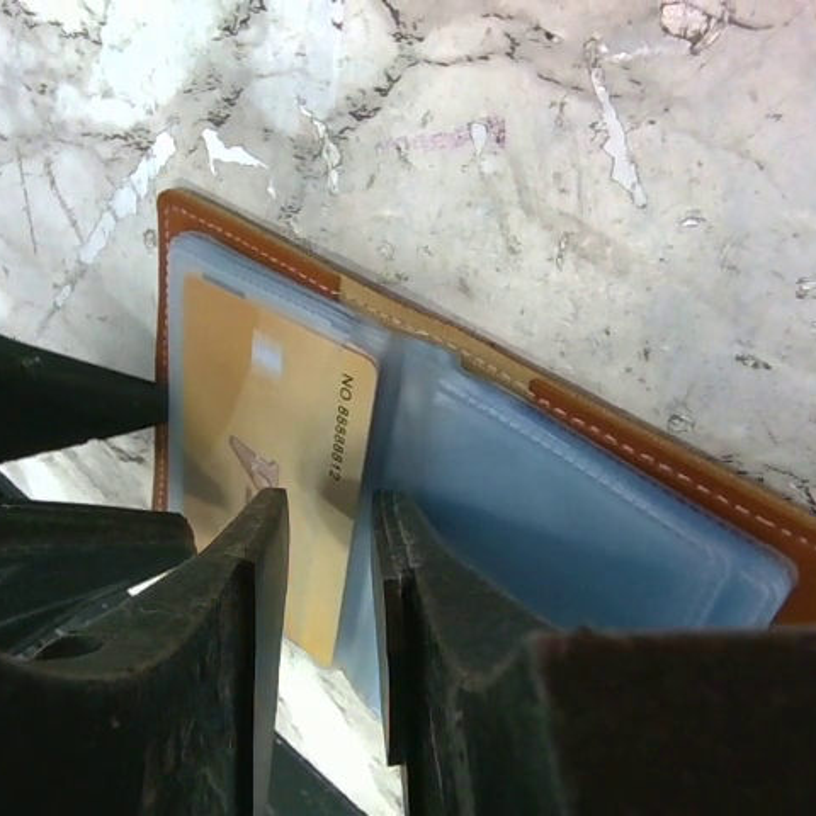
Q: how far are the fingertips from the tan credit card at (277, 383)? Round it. 1 inch.
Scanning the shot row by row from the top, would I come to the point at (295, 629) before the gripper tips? No.
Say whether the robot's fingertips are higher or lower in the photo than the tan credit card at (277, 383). The robot's fingertips are lower in the photo.
